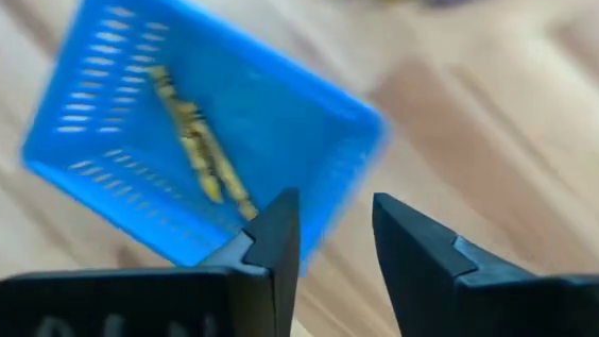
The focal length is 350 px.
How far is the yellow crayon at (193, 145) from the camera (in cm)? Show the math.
Real span ≈ 9.3 cm
Edge pixels: (156, 67), (220, 202)
Span in pixels = √((220 − 156)² + (202 − 67)²) = 149 px
Distance = focal length × real span ÷ span in pixels = 350 × 9.3 ÷ 149 = 21.8 cm
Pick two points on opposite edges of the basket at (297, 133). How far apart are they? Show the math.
Real span ≈ 11.1 cm
Edge pixels: (133, 236), (248, 38)
Span in pixels = √((248 − 133)² + (236 − 38)²) = 229 px
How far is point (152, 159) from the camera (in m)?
0.22
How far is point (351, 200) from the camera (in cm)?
21.1
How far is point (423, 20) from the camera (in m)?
0.19
